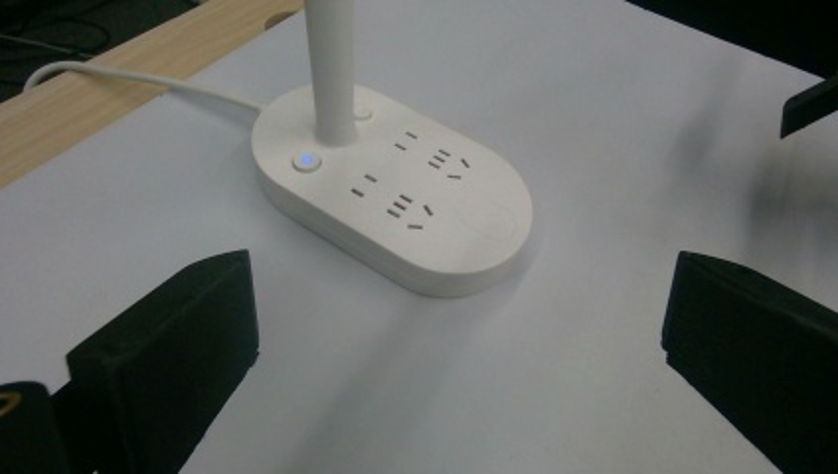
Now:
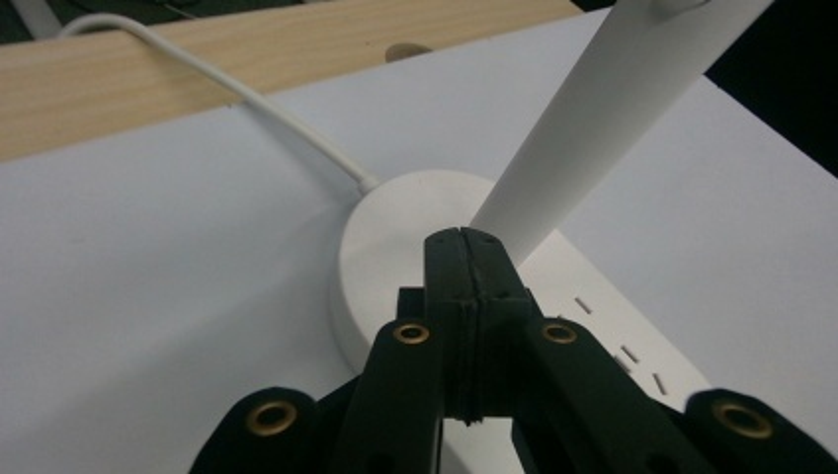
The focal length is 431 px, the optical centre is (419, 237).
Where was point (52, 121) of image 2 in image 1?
[50, 143]
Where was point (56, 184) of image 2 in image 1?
[73, 170]
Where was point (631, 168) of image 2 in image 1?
[465, 49]
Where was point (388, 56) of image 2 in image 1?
[266, 26]
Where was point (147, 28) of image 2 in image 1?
[84, 63]
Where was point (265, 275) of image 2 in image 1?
[219, 183]
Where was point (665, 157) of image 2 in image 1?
[493, 32]
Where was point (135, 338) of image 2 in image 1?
[154, 233]
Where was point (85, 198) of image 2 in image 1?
[94, 173]
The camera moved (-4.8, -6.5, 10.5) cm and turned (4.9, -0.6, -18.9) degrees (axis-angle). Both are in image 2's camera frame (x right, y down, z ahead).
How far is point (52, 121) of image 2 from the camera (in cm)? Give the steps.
Same point in image 1: (50, 143)
Lens distortion: small
With the camera's turn undone = (50, 143) rotated by (-4.9, 0.6, 18.9) degrees = (110, 72)
Shift in x = 110 - 52 = 58 px
Pixels from centre = 110 - 419 = -309 px
Depth = (focal length × move right - pixels from centre × move ahead) / shift = (431 × (-4.8) - (-309) × 10.5) / 58 = (-2068.8 - (-3244.5)) / 58 = 1175.7 / 58 = 20.3 cm
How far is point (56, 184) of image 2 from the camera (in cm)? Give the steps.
Same point in image 1: (73, 170)
Lens distortion: small
With the camera's turn undone = (73, 170) rotated by (-4.9, 0.6, 18.9) degrees = (120, 103)
Shift in y = 103 - 184 = -81 px
Pixels from centre = 103 - 237 = -134 px
Depth = (focal length × move down - pixels from centre × move ahead) / shift = (431 × (-6.5) - (-134) × 10.5) / (-81) = (-2801.5 - (-1407)) / (-81) = -1394.5 / (-81) = 17.2 cm
